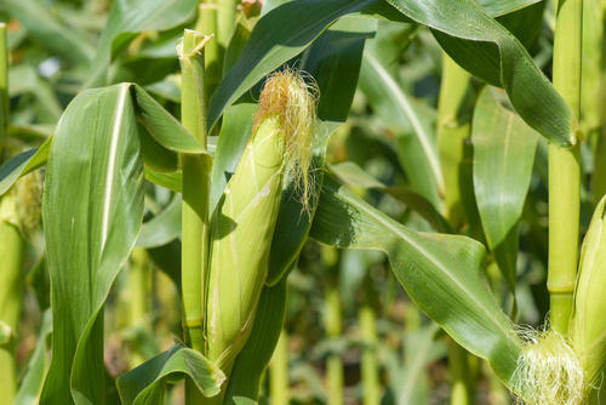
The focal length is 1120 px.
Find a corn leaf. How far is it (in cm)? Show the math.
Pixel: (427, 273)
Opposite edges: (322, 188), (519, 348)
Span in pixels = sqrt((519 - 322)^2 + (348 - 188)^2) = 254 px
True span ≈ 23.2 cm
Depth = focal length * true span / span in pixels = 1120 * 23.2 / 254 = 102.3 cm
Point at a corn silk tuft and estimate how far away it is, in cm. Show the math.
Pixel: (293, 123)
Opposite edges: (284, 69), (307, 210)
Span in pixels = sqrt((307 - 284)^2 + (210 - 69)^2) = 143 px
True span ≈ 12.4 cm
Depth = focal length * true span / span in pixels = 1120 * 12.4 / 143 = 97.1 cm
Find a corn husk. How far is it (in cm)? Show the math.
Pixel: (255, 214)
Opposite edges: (211, 359), (293, 73)
Span in pixels = sqrt((293 - 211)^2 + (359 - 73)^2) = 298 px
True span ≈ 25.4 cm
Depth = focal length * true span / span in pixels = 1120 * 25.4 / 298 = 95.5 cm
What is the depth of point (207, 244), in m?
0.976
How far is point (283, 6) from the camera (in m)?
1.056
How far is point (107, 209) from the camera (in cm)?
93.3
